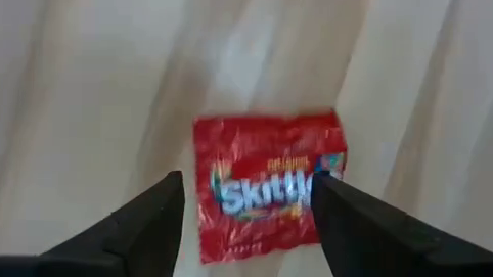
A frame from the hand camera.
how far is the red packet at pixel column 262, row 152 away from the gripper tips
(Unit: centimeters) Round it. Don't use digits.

Four centimetres

